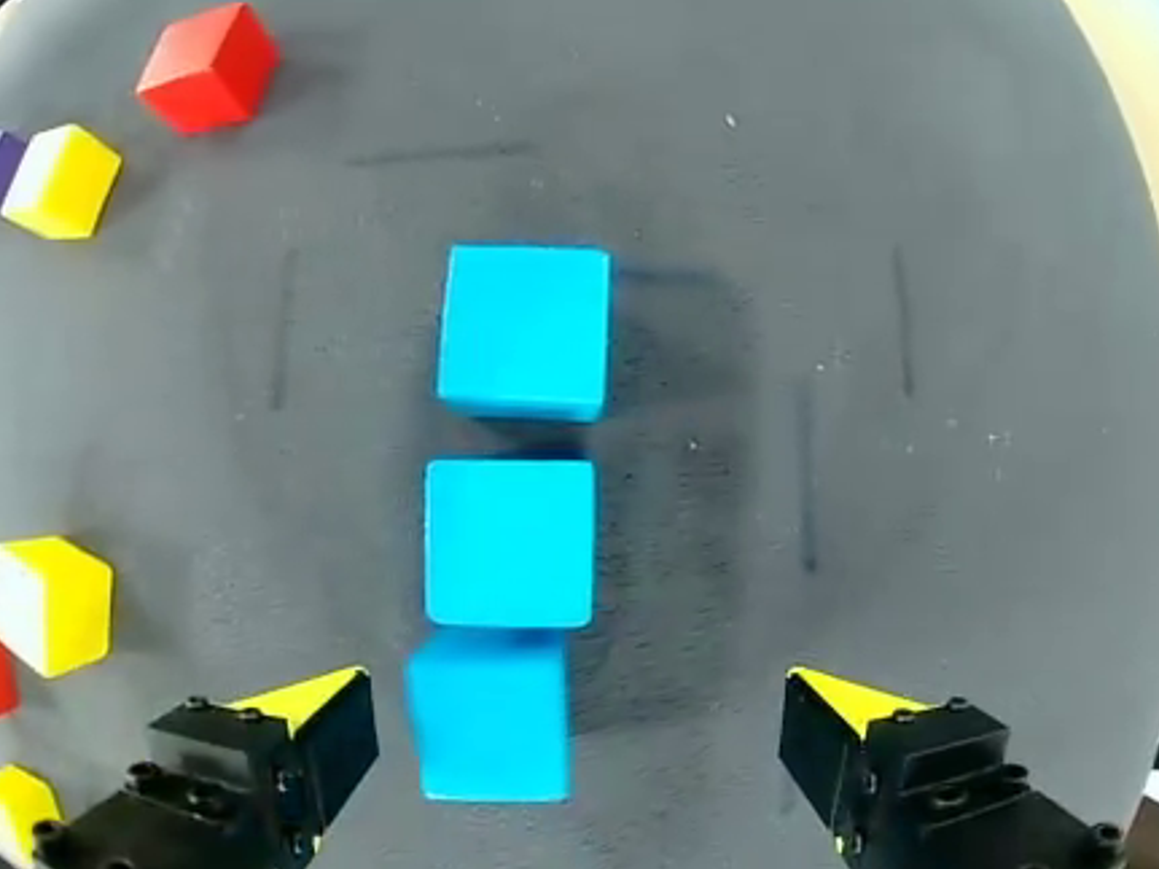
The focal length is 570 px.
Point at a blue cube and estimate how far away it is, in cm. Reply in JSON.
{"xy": [523, 351], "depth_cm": 10.0}
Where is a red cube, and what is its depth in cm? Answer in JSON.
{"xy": [224, 79], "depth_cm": 10.3}
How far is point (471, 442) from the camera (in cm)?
12.9
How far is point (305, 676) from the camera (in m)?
0.126
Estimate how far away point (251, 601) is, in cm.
12.5
